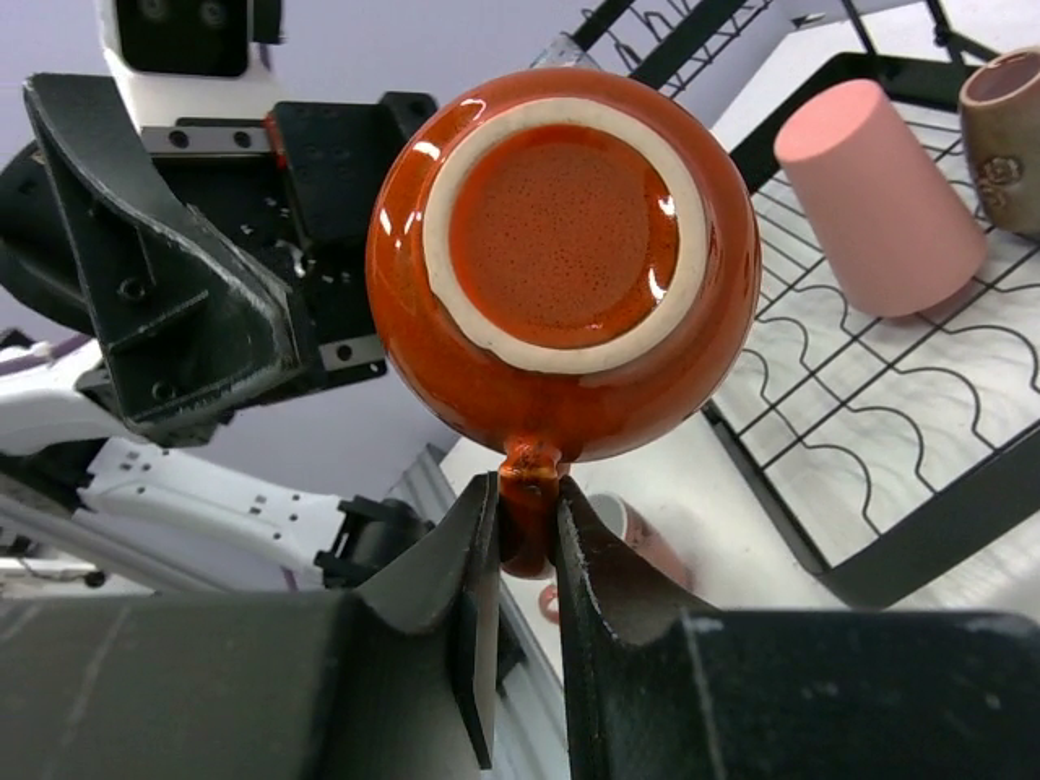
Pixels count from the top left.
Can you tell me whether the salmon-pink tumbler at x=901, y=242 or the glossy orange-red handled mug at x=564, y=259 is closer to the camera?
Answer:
The nearer one is the glossy orange-red handled mug.
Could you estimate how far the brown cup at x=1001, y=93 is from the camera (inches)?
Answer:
That's 13.3 inches.
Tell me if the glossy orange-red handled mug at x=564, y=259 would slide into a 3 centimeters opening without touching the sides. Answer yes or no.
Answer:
no
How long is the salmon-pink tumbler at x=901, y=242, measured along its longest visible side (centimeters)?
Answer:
That's around 14.3 centimeters.
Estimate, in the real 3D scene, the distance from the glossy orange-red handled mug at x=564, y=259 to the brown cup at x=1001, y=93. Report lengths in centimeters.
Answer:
It comes to 35.9 centimeters.
